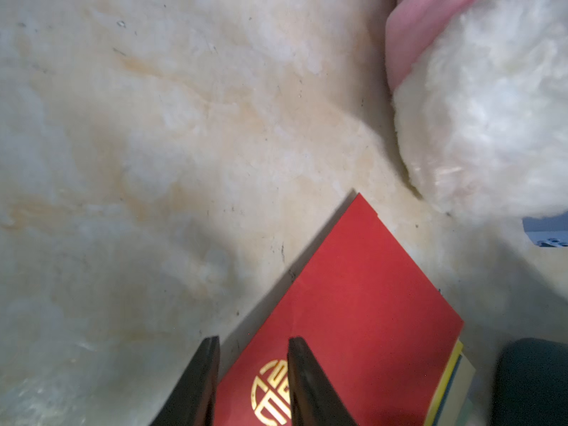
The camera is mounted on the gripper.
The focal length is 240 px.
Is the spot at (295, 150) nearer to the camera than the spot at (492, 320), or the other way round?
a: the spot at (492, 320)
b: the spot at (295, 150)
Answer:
b: the spot at (295, 150)
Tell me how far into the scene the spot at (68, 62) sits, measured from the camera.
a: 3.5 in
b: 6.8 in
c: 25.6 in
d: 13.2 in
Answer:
a: 3.5 in
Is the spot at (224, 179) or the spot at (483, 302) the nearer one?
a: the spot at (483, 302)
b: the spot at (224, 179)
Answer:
b: the spot at (224, 179)
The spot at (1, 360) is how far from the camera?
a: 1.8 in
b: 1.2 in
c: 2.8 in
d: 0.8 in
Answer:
c: 2.8 in
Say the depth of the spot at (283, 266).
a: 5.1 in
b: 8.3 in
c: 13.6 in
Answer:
a: 5.1 in
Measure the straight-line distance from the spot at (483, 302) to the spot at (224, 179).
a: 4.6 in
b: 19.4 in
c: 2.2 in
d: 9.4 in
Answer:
d: 9.4 in
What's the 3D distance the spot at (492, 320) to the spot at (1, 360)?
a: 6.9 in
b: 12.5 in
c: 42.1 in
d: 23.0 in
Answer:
b: 12.5 in
